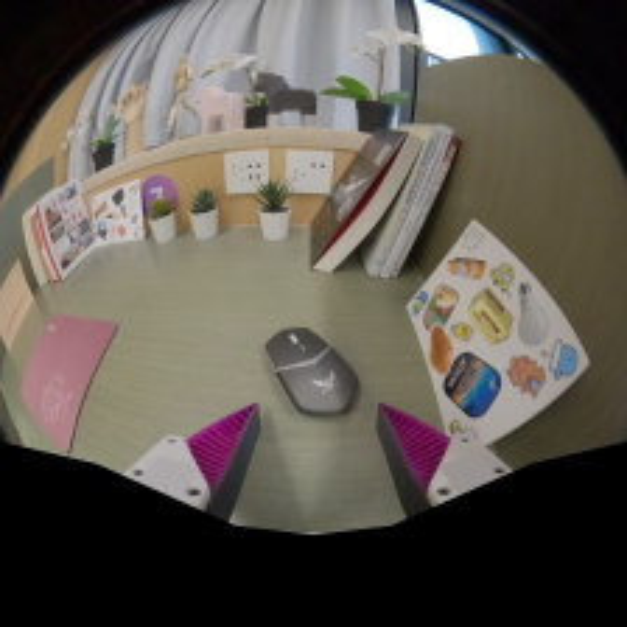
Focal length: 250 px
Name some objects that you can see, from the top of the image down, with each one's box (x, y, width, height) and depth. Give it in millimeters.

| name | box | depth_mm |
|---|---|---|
| book | [361, 123, 81, 154] | 336 |
| book | [311, 129, 112, 143] | 274 |
| book | [381, 137, 78, 140] | 309 |
| white power outlet | [286, 151, 47, 42] | 409 |
| white power outlet | [224, 151, 45, 45] | 402 |
| purple round card | [143, 174, 36, 42] | 402 |
| small potted succulent | [252, 179, 39, 62] | 401 |
| small potted succulent | [190, 188, 28, 50] | 406 |
| small potted succulent | [148, 196, 28, 48] | 401 |
| book | [406, 221, 185, 224] | 164 |
| black computer mouse | [266, 327, 92, 87] | 206 |

